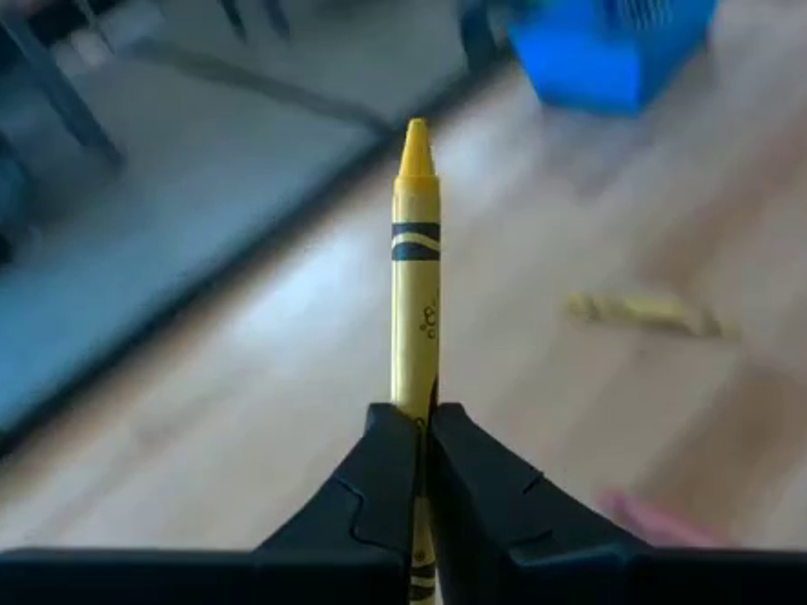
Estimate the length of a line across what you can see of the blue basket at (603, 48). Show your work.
Actual size ≈ 13.4 cm
Opposite edges: (518, 57), (687, 57)
Apparent size = 687 − 518 = 169 px
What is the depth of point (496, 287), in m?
0.378
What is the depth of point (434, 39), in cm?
268.5
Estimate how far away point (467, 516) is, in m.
0.072
